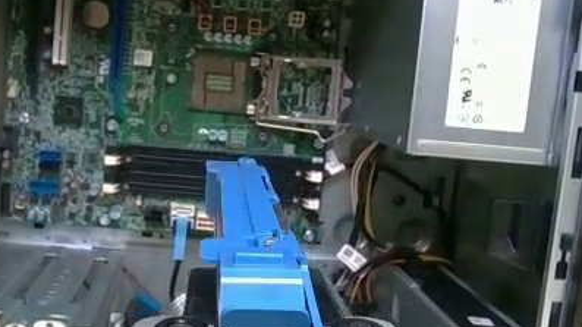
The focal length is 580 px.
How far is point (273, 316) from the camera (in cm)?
12.3
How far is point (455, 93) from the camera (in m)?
0.298
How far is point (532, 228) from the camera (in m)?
0.306
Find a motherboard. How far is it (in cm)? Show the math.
Location: (170, 50)
Edge pixels: (9, 57), (344, 85)
Apparent size = sqrt((344 - 9)^2 + (85 - 57)^2) = 336 px
True size ≈ 24.7 cm
Depth = focal length * true size / apparent size = 580 * 24.7 / 336 = 42.6 cm
